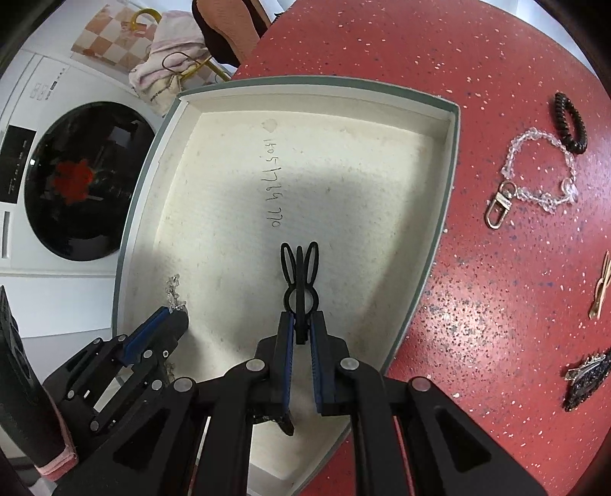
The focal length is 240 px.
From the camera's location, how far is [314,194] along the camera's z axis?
5.16 inches

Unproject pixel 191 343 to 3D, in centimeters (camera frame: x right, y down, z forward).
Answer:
(-8.4, 6.5, 16.3)

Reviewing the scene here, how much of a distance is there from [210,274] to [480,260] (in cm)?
17.0

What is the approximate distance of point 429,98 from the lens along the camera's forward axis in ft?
0.263

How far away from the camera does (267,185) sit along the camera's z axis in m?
0.142

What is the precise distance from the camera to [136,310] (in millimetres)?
186

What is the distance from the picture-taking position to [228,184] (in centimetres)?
15.4

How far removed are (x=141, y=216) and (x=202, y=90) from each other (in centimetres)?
11.6

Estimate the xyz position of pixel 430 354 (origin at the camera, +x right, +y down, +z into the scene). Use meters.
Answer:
(0.072, 0.051, 0.108)

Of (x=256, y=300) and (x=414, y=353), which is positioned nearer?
(x=414, y=353)

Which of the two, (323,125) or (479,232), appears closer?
(479,232)

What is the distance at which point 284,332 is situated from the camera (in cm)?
9.6

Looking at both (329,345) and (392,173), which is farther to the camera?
(392,173)

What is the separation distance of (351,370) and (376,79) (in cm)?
17.5

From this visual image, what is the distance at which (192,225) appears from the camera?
0.166m

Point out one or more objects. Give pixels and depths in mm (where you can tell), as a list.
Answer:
- tray floor (276, 186): 140 mm
- red speckled table (477, 286): 100 mm
- open cream tray (344, 153): 126 mm
- black coil hair tie (569, 122)

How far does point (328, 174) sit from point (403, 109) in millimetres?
59

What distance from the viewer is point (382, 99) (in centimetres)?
9.7
